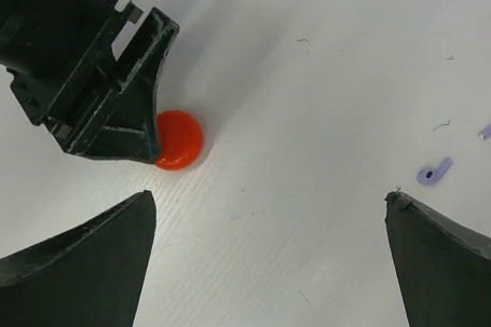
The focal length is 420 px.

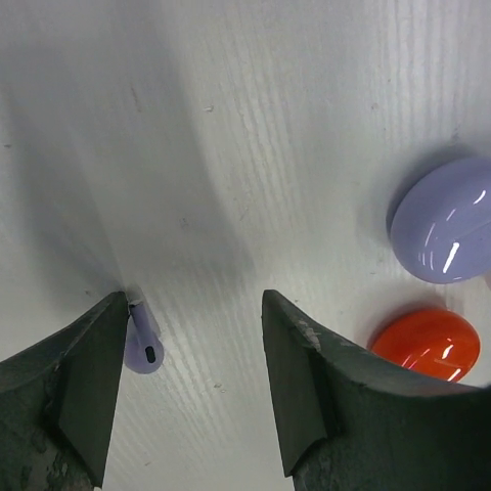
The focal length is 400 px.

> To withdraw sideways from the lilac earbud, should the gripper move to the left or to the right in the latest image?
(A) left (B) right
B
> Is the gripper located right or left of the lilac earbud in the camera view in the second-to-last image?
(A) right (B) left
B
